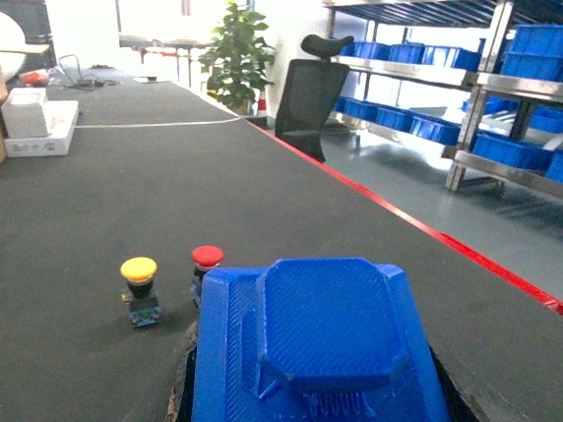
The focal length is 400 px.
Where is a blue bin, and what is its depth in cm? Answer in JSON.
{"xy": [316, 378], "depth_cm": 6.3}
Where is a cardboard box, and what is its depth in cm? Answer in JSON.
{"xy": [55, 145], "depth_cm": 100.5}
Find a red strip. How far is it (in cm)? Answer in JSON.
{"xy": [517, 280], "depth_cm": 61.5}
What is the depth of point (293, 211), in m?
0.802
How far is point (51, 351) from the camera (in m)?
0.426
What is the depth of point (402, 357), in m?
0.065
